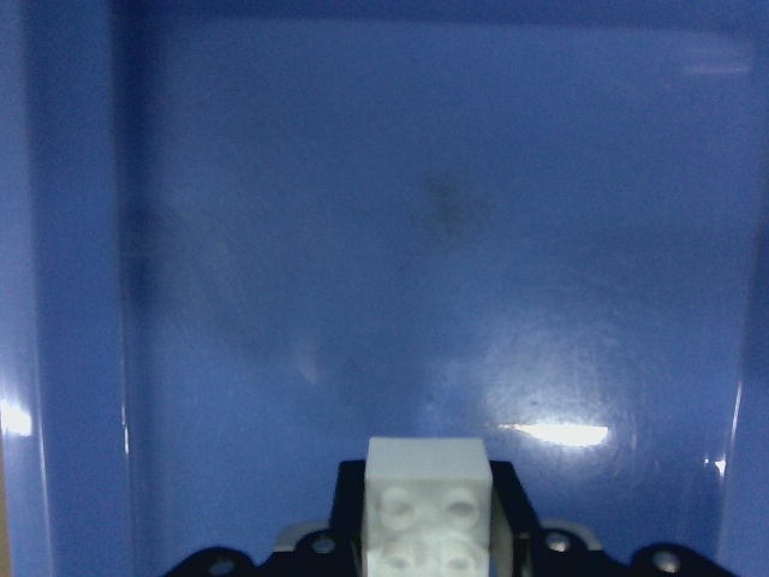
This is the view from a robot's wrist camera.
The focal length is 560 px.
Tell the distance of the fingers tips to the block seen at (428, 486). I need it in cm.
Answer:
About 2.8 cm
